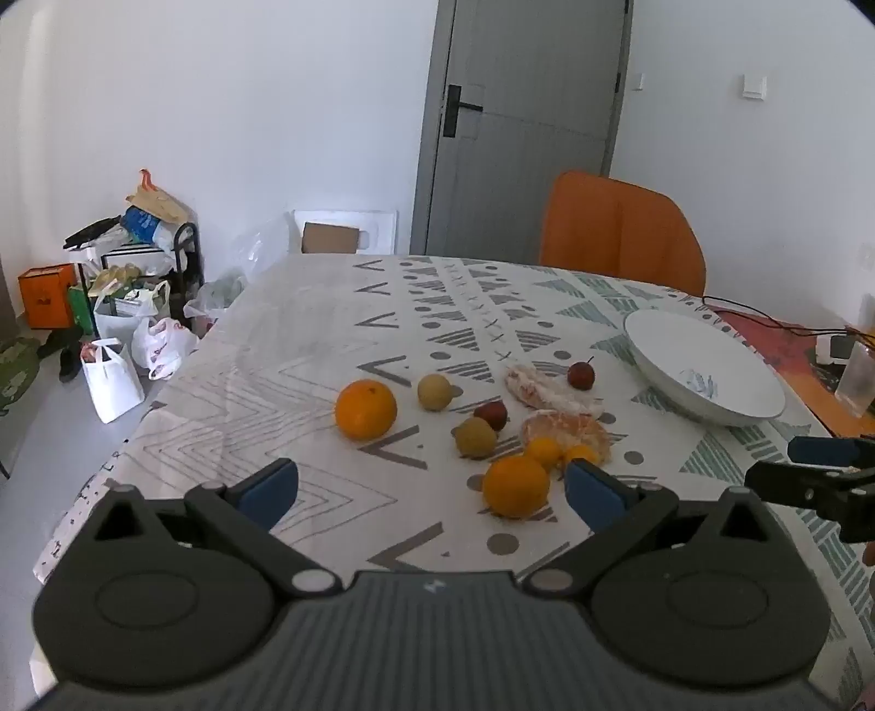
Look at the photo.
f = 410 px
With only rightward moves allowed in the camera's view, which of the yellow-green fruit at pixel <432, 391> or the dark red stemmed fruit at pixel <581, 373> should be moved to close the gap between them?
The yellow-green fruit.
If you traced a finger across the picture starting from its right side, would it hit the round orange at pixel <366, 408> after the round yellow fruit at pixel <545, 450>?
Yes.
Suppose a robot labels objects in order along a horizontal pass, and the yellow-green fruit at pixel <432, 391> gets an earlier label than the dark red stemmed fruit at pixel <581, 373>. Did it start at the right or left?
Left.
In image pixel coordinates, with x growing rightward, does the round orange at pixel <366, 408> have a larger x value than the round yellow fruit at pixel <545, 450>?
No.
